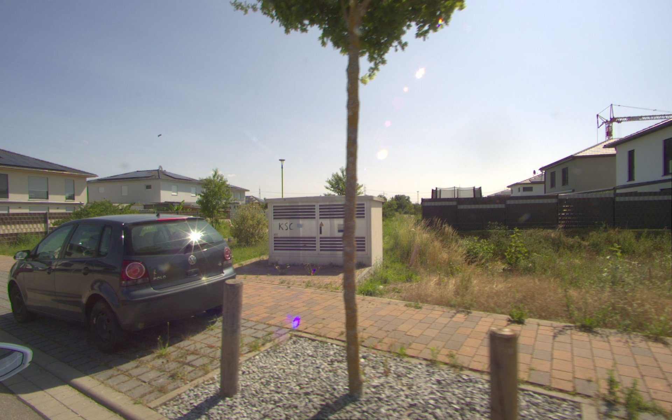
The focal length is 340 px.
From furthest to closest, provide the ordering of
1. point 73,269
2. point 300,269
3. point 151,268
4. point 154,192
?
point 154,192, point 300,269, point 73,269, point 151,268

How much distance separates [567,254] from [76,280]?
15.0 metres

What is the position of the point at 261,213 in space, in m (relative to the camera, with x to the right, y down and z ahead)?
(-3.31, -0.13, 15.18)

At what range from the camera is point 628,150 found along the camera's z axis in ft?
85.6

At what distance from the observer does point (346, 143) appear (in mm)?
2339

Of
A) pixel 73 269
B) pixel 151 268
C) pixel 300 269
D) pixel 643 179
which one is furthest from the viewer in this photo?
pixel 643 179

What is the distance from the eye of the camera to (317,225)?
8.85 metres

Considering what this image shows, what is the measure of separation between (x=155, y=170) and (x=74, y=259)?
51227 mm

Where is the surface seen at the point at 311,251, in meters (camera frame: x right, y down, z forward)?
(-0.65, 0.87, 8.93)

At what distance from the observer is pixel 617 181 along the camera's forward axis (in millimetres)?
27572

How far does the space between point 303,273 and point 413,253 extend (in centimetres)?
414

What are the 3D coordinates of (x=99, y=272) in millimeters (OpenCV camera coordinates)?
(-2591, 586, 3758)

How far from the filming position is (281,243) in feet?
30.0

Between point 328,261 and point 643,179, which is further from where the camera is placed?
point 643,179

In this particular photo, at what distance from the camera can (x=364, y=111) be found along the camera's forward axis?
7.98 feet

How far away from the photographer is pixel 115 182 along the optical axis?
1805 inches

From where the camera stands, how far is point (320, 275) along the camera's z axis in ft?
25.0

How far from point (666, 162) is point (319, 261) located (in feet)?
83.5

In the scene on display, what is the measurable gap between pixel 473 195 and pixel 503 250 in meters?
4.03

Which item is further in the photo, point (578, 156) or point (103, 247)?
point (578, 156)

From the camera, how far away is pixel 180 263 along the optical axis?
398 cm

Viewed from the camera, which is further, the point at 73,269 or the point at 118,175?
the point at 118,175

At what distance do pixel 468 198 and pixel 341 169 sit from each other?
1133cm
